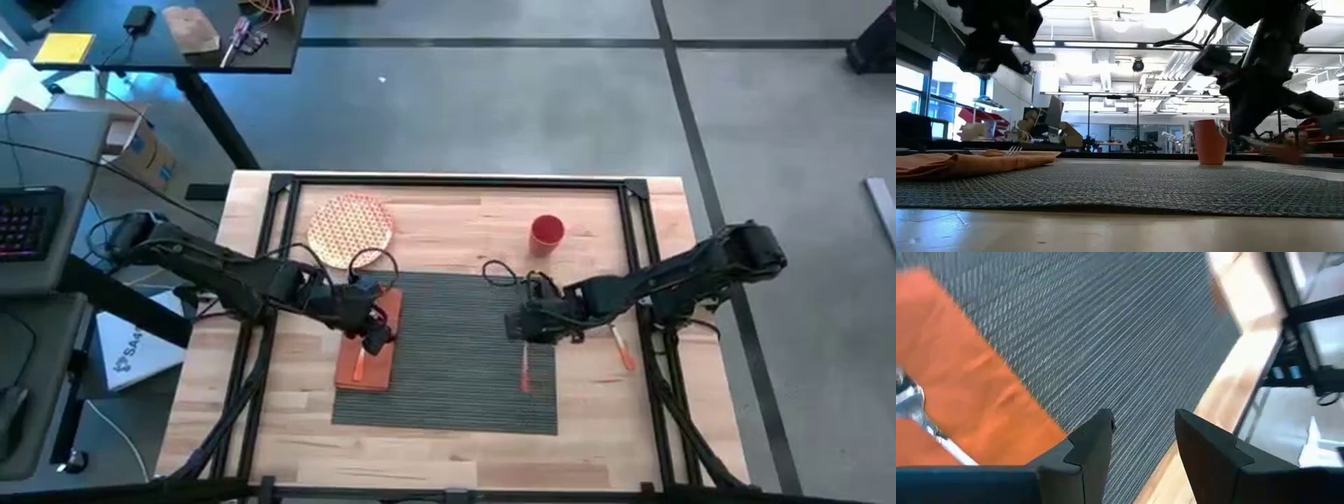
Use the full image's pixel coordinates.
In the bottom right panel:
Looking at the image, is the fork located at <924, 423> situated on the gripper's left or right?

left

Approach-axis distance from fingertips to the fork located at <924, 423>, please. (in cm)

5.2 centimetres

